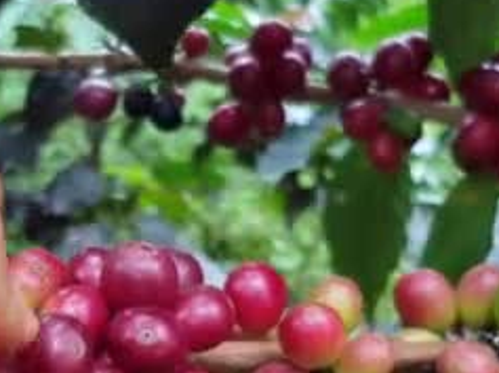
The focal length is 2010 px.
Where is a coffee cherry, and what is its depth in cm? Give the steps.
Position in the image: (140, 277)
Endpoints: (102, 272), (177, 281)
Apparent size = √((177 − 102)² + (281 − 272)²) = 76 px
True size ≈ 1.5 cm
Distance = focal length × true size ÷ apparent size = 2010 × 1.5 ÷ 76 = 39.7 cm
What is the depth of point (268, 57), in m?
0.566
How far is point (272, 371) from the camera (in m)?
0.399
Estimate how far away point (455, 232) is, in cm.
55.5
